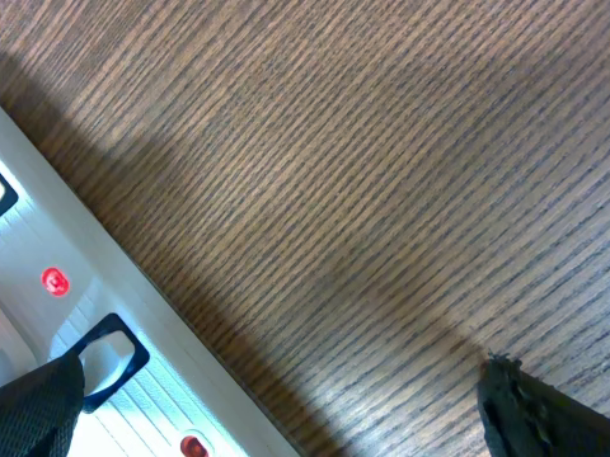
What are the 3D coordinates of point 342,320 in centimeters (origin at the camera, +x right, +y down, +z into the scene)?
(1.0, 2.4, 10.8)

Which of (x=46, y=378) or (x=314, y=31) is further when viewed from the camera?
(x=314, y=31)

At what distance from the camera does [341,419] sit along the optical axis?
11.0 centimetres

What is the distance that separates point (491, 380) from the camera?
0.09 m

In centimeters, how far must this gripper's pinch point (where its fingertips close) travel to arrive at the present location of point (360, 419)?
2.9

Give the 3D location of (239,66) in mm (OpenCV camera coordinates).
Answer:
(-17, -43, 108)

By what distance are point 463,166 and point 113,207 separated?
0.10m

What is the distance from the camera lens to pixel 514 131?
0.10 m

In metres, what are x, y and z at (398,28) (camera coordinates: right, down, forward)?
(0.022, -0.048, 0.100)

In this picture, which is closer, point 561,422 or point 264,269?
point 561,422

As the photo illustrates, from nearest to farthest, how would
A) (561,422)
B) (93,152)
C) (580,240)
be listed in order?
(561,422) < (580,240) < (93,152)

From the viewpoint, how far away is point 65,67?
11.8 centimetres

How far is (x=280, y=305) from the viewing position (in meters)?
0.11

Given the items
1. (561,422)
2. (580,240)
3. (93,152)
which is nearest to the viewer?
(561,422)

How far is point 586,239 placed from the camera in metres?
0.10

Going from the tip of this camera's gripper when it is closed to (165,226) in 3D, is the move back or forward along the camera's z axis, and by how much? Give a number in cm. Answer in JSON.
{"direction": "forward", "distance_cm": 2.1}

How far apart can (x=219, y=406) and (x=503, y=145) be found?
0.302 ft

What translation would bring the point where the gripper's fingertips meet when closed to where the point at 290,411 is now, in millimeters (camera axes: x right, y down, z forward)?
(1, 16, 18)

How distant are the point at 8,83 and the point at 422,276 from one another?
13.6 cm

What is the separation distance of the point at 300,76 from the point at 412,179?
0.04 meters

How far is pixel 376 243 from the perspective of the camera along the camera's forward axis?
104 mm

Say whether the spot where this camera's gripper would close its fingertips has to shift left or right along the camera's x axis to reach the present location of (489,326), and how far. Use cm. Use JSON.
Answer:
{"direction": "right", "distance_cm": 5.0}

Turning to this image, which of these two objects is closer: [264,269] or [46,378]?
[46,378]

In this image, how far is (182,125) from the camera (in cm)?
11.2

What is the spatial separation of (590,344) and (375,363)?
4.9 centimetres

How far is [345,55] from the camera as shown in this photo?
0.336 ft

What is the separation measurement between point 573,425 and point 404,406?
0.145ft
